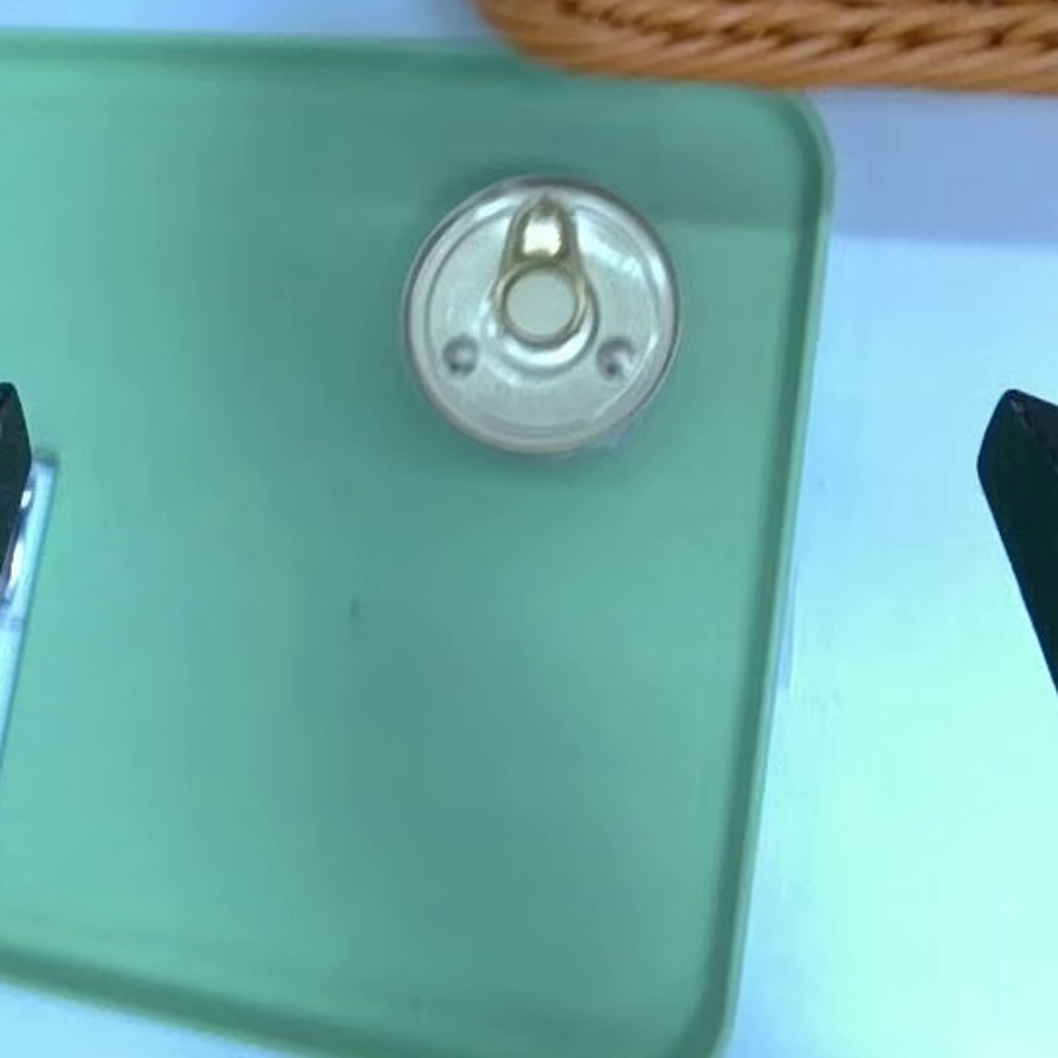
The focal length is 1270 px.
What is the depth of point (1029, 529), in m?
0.121
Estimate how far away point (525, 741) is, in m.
0.333
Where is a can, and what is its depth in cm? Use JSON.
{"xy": [540, 289], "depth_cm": 29.8}
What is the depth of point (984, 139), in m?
0.331
